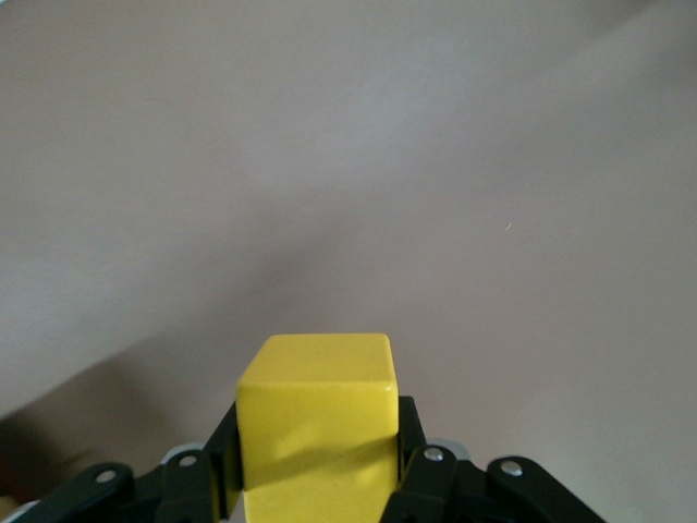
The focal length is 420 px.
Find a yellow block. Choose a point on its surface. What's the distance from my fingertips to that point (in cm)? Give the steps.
Where the fingertips would meet: pixel (323, 416), depth ≈ 16.4 cm
Yellow block: pixel (318, 400), depth ≈ 12.6 cm
Ahead = object depth − fingertip depth = 12.6 − 16.4 = -3.8 cm
Right of the fingertips ≈ 0.1 cm
Down from the fingertips ≈ -1.9 cm
Distance = √(ahead² + right² + down²) = √((-3.8)² + 0.1² + (-1.9)²) = 4.2 cm
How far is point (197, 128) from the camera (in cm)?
44.3
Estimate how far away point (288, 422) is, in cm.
12.8
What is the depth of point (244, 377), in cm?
13.3
